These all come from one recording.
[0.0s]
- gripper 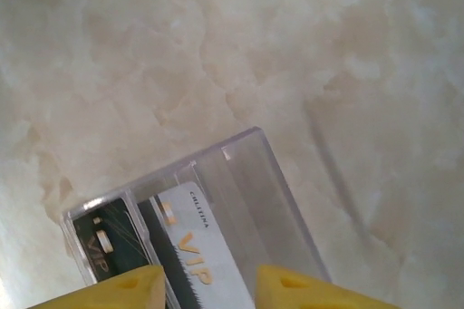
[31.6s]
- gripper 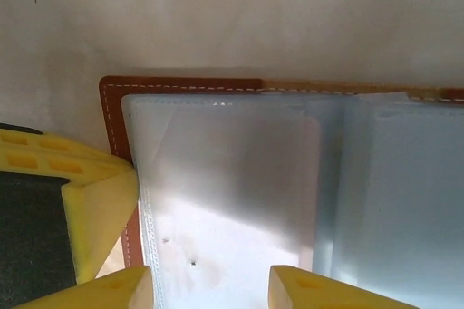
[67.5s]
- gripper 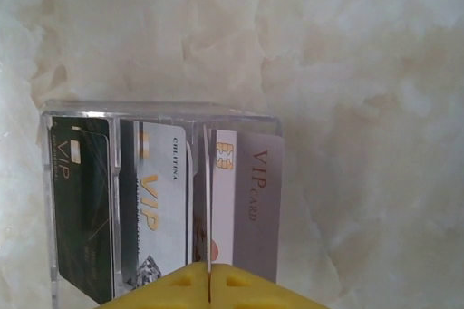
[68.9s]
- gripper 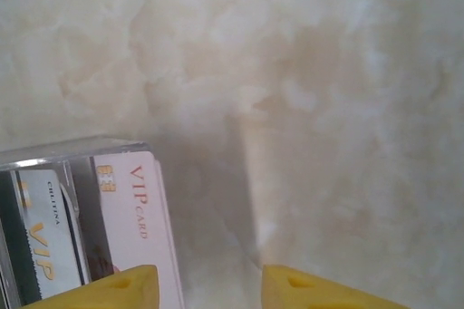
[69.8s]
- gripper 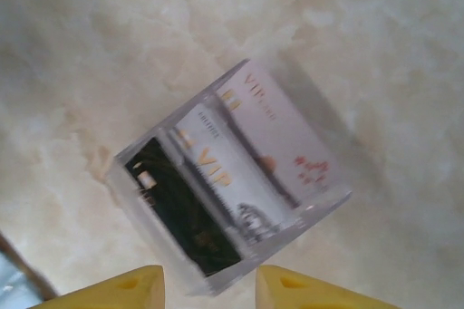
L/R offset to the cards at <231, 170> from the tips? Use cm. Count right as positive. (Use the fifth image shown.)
1.4
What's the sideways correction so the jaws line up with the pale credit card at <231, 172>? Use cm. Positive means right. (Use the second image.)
0.7
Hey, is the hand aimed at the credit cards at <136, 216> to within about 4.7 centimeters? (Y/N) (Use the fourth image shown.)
Y
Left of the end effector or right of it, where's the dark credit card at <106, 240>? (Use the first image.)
left
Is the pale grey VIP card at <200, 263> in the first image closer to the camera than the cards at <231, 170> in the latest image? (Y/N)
Y
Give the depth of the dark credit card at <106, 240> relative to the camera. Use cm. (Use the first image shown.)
18.4
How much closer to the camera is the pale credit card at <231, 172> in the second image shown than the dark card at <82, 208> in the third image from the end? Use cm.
6.1
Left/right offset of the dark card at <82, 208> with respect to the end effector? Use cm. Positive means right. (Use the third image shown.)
-6.2
